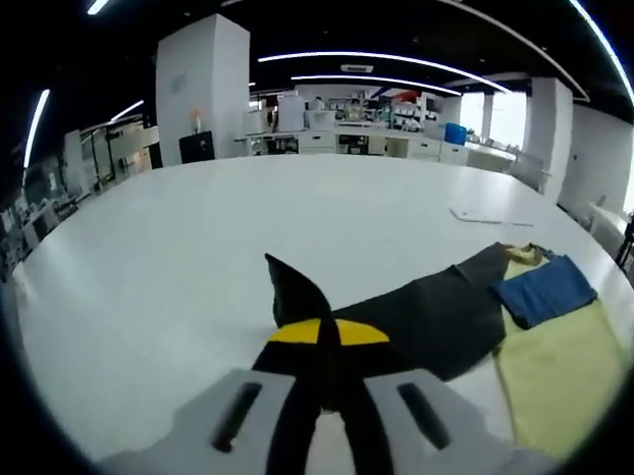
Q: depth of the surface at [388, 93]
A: Roughly 5.42 meters
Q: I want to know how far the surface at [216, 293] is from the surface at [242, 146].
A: Roughly 2.77 meters
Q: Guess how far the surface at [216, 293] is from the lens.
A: Roughly 0.25 meters
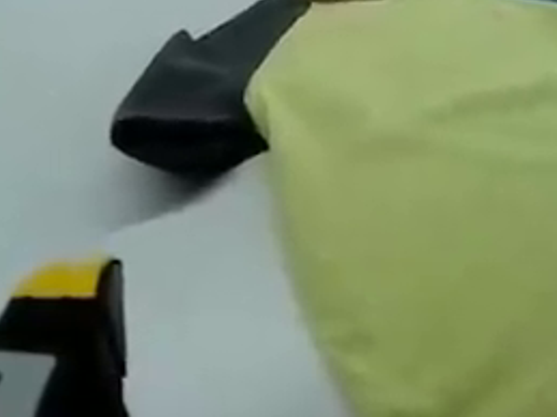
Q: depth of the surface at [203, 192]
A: Roughly 0.28 meters
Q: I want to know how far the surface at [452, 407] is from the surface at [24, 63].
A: Roughly 0.47 meters
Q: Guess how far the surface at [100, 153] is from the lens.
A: Roughly 0.31 meters
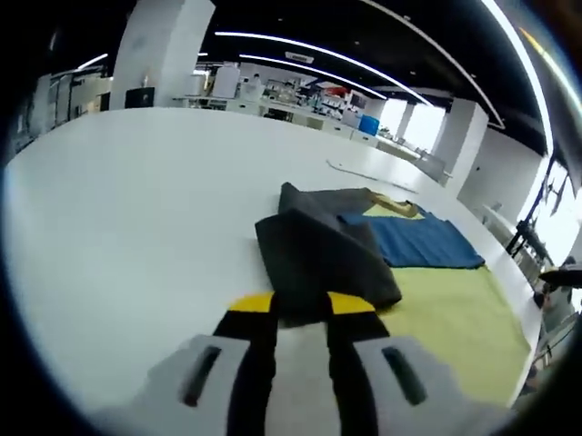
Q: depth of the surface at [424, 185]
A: Roughly 0.62 meters
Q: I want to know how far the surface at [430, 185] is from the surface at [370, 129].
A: Roughly 2.05 meters
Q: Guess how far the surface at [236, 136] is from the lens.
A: Roughly 0.45 meters
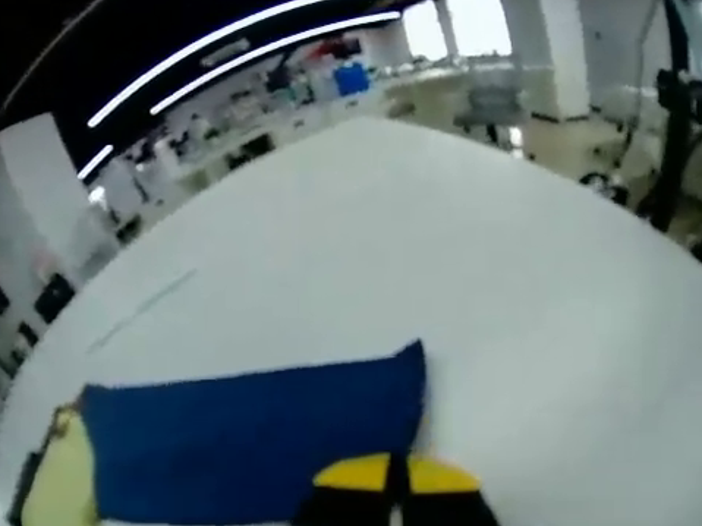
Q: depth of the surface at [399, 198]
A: Roughly 0.34 meters
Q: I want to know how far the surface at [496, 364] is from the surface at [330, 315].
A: Roughly 0.12 meters
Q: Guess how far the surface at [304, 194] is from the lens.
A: Roughly 0.46 meters
